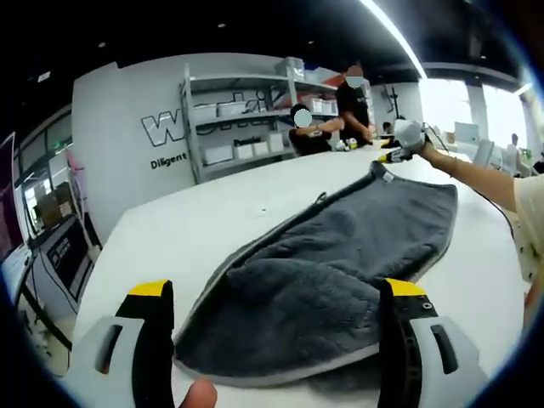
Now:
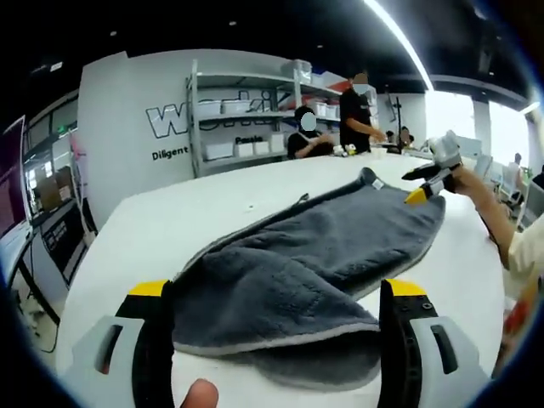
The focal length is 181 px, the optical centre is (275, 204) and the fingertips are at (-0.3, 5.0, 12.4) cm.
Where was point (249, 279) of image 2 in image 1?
[287, 295]
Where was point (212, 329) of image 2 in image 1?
[252, 356]
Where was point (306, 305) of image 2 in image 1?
[360, 316]
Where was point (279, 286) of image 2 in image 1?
[326, 299]
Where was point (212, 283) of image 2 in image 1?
[242, 303]
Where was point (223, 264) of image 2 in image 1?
[252, 280]
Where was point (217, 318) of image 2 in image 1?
[256, 343]
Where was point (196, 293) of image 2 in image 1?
[227, 316]
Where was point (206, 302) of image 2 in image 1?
[239, 325]
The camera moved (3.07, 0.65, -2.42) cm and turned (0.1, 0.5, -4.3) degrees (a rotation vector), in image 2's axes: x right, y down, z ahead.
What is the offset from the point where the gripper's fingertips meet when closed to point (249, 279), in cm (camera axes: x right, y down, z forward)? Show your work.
Match in image 1: (287, 295)
Lens distortion: too large to triangulate
Depth: about 16.9 cm
Right of the camera: about -2.6 cm
Down from the camera: about 7.5 cm
Offset = (right, down, depth) - fingertips = (-2.6, 7.5, 16.9) - (-0.3, 5.0, 12.4) = (-2.3, 2.5, 4.5) cm
Is that point where the fingertips would close? no
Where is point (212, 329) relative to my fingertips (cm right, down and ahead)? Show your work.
Match in image 1: (252, 356)
Lens distortion: too large to triangulate
Depth: about 13.9 cm
Right of the camera: about -6.3 cm
Down from the camera: about 12.3 cm
Offset = (right, down, depth) - fingertips = (-6.3, 12.3, 13.9) - (-0.3, 5.0, 12.4) = (-6.0, 7.3, 1.5) cm
Is that point where the fingertips would close? no
